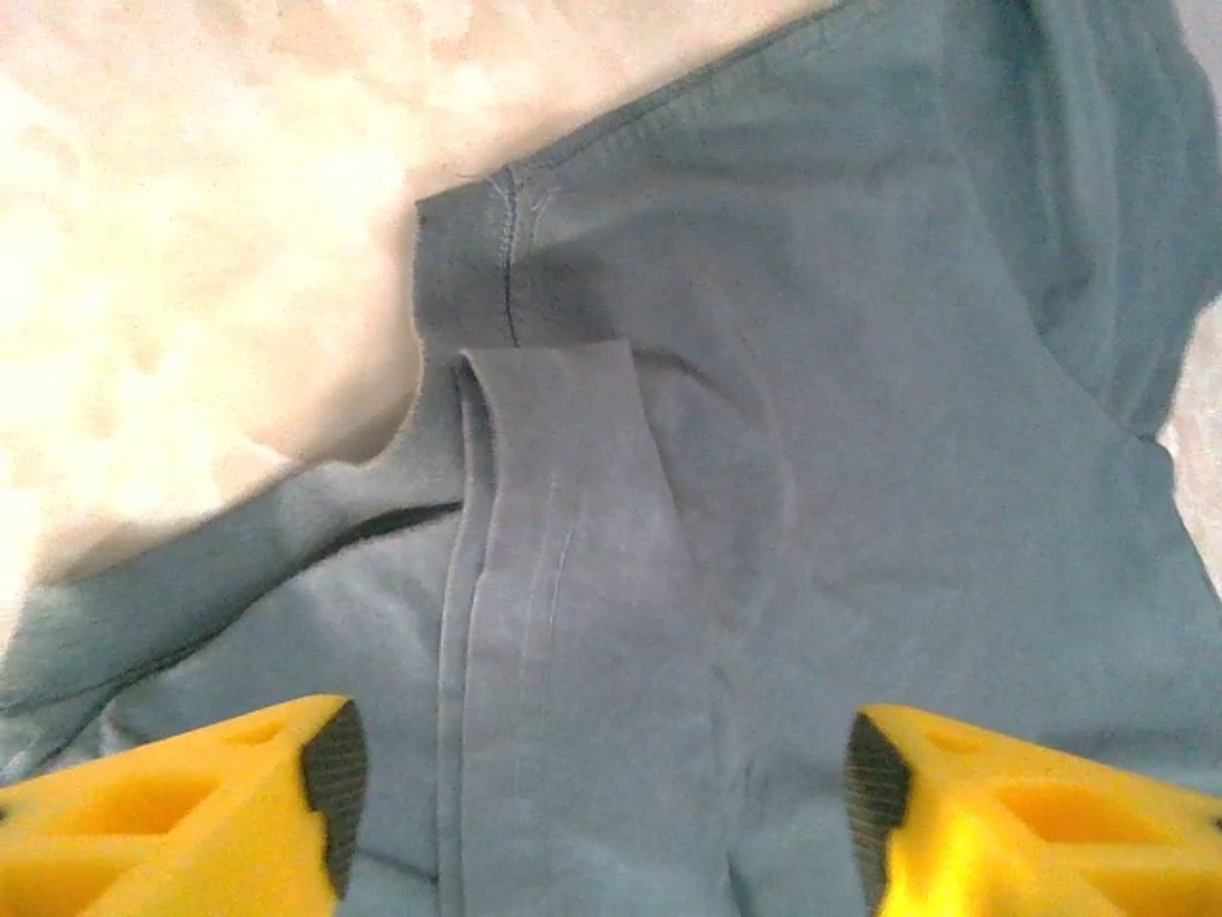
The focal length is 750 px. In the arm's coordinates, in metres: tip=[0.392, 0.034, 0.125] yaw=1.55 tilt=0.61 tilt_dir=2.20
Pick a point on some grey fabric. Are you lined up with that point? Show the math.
Grey fabric: at (804, 352)
Where the gripper would land if lowered vertically: (390, 561)
Gap right in the picture ≈ 0.132 m
Gap up in the picture ≈ 0.056 m
Picture right, in the arm's axes = (cos(yaw), sin(yaw)) = (cos(1.55), sin(1.55)) = (0.021, 1.000)
Picture up, in the arm's axes = (-sin(yaw), cos(yaw)) = (-1.000, 0.021)
Move = gap right × picture right + gap up × picture up = 0.132 × (0.021, 1.000) + 0.056 × (-1.000, 0.021) = (-0.053, 0.133) m
Goal = tip + move = (0.392, 0.034) + (-0.053, 0.133) = (0.339, 0.167) m
Length of the move = √((-0.053)² + 0.133²) = 0.143 m
Lined up (within 0.02 m)? 0.143 ≥ 0.02, so no
